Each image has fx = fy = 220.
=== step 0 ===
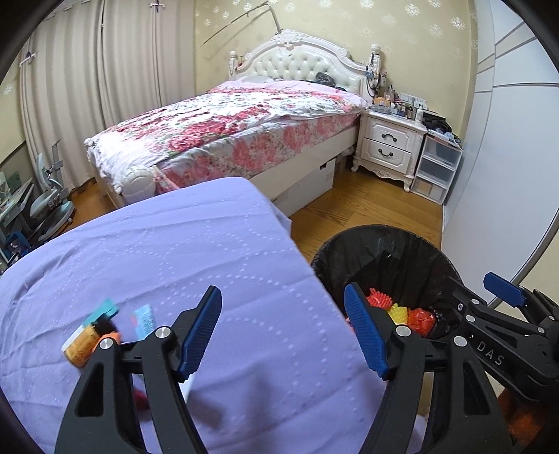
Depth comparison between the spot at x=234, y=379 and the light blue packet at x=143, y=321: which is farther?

The light blue packet at x=143, y=321

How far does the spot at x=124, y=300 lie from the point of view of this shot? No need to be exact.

Around 17 centimetres

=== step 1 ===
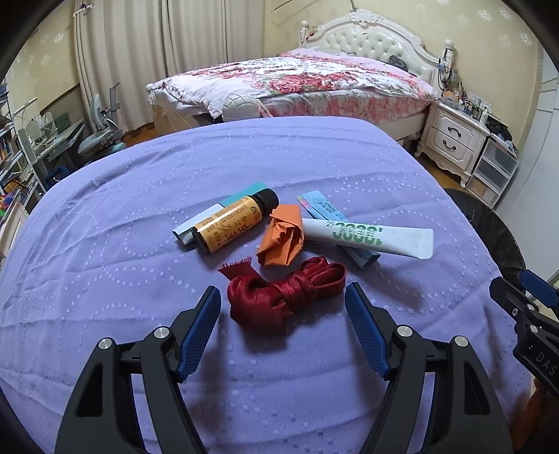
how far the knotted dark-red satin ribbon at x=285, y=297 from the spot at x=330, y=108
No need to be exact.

Around 73 centimetres

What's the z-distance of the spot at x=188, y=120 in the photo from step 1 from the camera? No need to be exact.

Around 74 centimetres

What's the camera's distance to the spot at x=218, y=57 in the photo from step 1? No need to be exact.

Around 194 centimetres

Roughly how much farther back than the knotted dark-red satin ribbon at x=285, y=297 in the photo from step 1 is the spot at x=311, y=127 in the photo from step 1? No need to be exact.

Around 18 centimetres

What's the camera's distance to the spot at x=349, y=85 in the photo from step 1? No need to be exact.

Around 66 centimetres

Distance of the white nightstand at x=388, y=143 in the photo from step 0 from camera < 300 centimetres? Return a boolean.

True

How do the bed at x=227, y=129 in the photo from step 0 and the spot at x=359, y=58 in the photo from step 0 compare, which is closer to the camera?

The bed at x=227, y=129 in the photo from step 0

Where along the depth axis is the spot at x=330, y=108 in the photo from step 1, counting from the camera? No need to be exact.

Around 64 centimetres

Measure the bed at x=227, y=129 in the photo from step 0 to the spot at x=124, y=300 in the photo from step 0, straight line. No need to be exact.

Around 63 centimetres

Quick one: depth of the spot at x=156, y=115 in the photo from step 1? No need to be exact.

Around 145 centimetres

